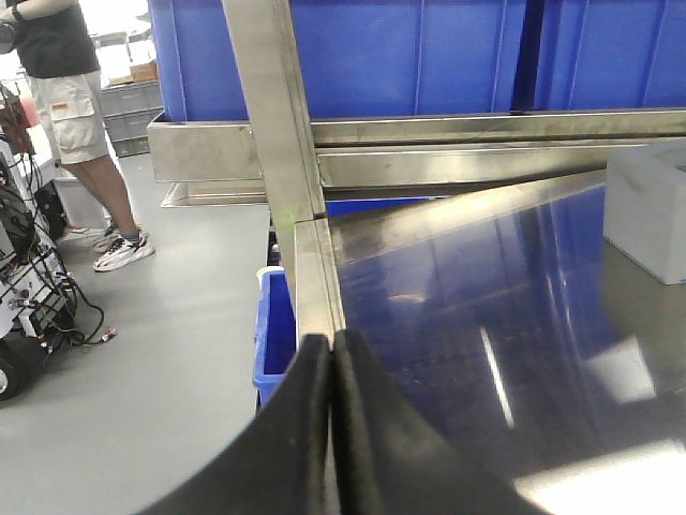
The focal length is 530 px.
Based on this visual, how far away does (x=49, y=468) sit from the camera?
1481mm

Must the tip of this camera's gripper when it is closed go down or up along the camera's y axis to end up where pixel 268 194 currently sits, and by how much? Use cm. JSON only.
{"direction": "up", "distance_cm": 7.5}

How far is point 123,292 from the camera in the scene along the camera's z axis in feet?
7.583

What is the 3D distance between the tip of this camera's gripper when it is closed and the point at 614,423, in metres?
0.243

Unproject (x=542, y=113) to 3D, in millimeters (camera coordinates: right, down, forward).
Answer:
(265, -151, 668)

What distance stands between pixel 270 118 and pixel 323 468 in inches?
20.92

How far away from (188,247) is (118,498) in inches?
55.56

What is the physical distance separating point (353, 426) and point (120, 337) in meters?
2.099

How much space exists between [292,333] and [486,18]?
648mm

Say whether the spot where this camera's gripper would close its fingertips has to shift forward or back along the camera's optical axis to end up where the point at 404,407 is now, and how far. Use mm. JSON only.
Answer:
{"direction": "back", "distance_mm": 34}

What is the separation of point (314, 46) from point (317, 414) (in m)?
0.623

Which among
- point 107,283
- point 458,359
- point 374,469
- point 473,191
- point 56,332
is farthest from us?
point 107,283

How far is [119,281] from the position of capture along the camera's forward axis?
2.411 m

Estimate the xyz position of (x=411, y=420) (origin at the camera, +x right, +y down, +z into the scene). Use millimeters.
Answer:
(12, 29, 82)

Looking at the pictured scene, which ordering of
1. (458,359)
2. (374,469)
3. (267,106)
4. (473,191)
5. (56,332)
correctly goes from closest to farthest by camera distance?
1. (374,469)
2. (458,359)
3. (267,106)
4. (473,191)
5. (56,332)

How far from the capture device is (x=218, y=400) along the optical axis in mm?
1619

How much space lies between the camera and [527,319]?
38.8cm

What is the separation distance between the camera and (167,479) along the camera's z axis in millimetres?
1393

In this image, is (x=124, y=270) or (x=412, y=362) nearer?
(x=412, y=362)

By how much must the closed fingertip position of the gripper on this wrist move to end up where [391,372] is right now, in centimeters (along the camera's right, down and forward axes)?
(4.0, 6.3, 23.5)

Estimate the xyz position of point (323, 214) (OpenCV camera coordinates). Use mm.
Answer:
(-10, -23, 619)

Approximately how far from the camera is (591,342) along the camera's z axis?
35.5 cm

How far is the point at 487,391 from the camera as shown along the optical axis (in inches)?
12.93

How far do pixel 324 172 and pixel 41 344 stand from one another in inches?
66.90

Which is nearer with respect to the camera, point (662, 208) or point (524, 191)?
point (662, 208)

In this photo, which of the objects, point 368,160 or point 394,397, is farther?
point 368,160

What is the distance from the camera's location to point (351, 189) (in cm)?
63.7
